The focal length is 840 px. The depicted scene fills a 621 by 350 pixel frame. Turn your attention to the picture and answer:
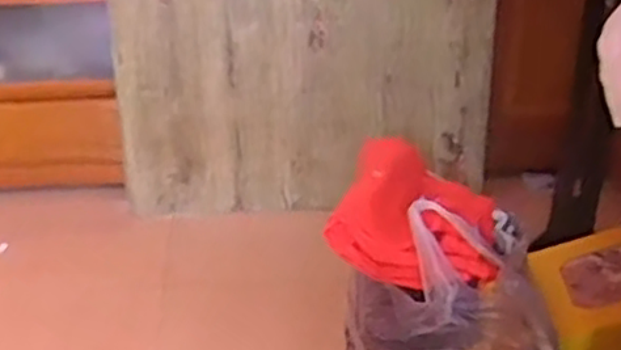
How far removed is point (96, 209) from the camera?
1.900 meters

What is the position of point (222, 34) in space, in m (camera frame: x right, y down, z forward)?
(-0.192, -0.298, 1.841)

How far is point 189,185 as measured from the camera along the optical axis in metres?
1.920

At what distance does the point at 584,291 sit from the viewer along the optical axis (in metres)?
1.323

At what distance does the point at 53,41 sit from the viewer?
191.4 centimetres

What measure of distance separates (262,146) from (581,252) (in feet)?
2.576

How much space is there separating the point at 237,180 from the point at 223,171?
0.040 meters

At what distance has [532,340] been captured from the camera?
3.542ft

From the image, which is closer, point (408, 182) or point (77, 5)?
point (408, 182)

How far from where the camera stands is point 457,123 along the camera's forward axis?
191.5cm

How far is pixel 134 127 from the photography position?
1862 millimetres

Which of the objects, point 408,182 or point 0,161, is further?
point 0,161

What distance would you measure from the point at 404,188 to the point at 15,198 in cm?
110.3

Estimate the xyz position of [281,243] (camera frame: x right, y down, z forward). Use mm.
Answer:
(-61, 140, 1695)

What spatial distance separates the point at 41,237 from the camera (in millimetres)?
1795

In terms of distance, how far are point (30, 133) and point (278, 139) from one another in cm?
57.6

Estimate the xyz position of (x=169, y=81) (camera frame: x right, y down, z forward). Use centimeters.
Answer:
(-30.8, -20.0, 184.5)

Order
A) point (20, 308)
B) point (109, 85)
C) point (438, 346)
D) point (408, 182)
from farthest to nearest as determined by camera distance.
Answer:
1. point (109, 85)
2. point (20, 308)
3. point (408, 182)
4. point (438, 346)

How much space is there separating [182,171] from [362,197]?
33.36 inches

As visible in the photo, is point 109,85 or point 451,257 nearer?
point 451,257

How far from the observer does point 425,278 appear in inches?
42.71

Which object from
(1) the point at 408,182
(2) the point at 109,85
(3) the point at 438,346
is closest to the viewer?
(3) the point at 438,346

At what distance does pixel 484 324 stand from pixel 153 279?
0.804m
